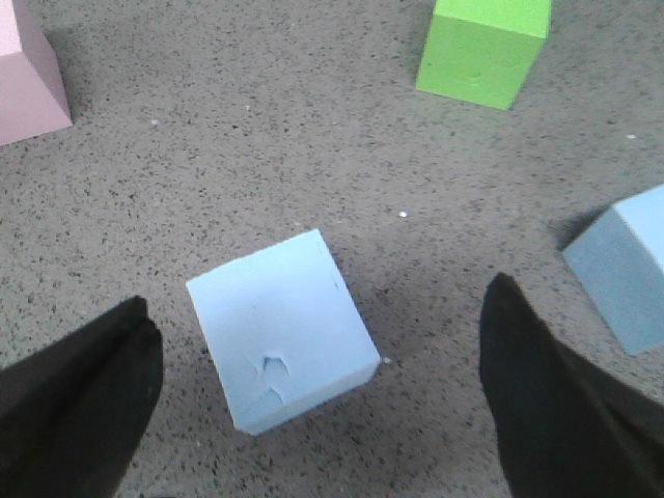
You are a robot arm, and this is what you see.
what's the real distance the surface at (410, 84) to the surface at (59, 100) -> 21.2cm
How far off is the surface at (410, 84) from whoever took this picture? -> 33.2cm
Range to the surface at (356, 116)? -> 32.0cm
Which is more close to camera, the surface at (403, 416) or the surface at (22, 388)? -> the surface at (22, 388)
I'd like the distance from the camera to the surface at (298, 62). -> 33.8cm
